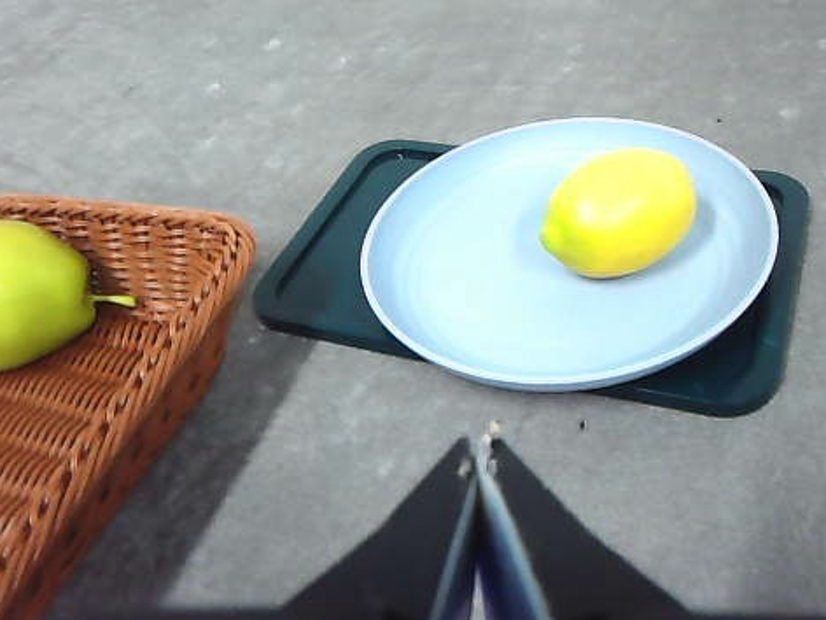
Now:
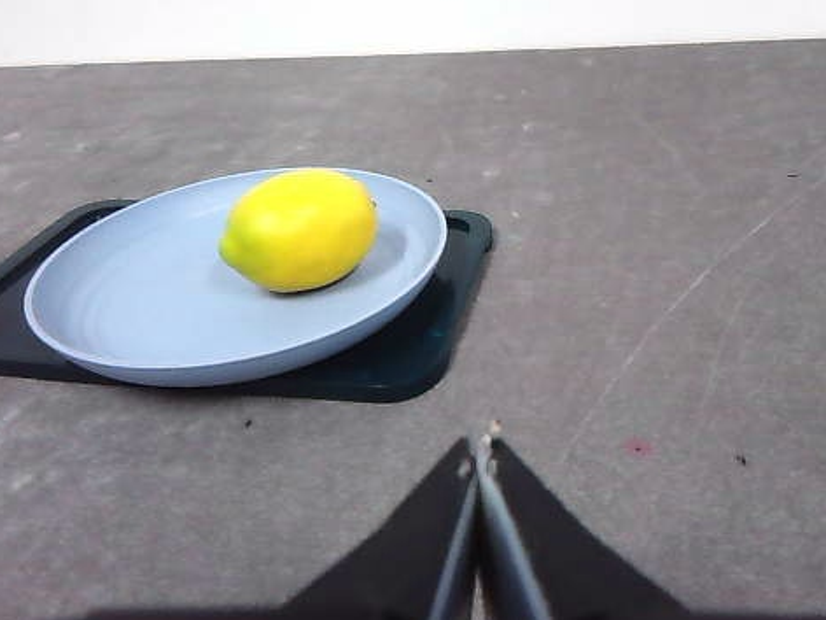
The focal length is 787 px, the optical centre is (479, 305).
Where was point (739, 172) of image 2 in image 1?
out of view
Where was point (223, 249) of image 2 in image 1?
[544, 236]
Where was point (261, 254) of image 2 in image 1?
[585, 246]
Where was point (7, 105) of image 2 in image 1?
[258, 3]
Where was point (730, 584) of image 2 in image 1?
out of view
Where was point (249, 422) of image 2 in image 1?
[583, 424]
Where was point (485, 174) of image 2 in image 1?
[783, 113]
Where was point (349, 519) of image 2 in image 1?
[707, 553]
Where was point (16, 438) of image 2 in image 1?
[369, 418]
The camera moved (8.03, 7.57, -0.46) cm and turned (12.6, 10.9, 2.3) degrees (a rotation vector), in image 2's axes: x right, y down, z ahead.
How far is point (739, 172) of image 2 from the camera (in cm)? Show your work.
In image 1: out of view, so can't triangulate
Estimated depth ≈ 48.9 cm
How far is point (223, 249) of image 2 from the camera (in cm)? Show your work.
In image 1: (544, 236)
Lens distortion: small
Without the rotation = (544, 236) rotated by (-12.6, -10.9, -2.3) degrees = (394, 411)
Shift in x = 394 - 223 = 171 px
Pixels from centre = 394 - 479 = -85 px
Depth = (focal length · move right - pixels from centre · move ahead) / shift = (787 · 8.03 - (-85) · (-0.46)) / 171 = (6319.61 - 39.1) / 171 = 6280.51 / 171 = 36.7 cm
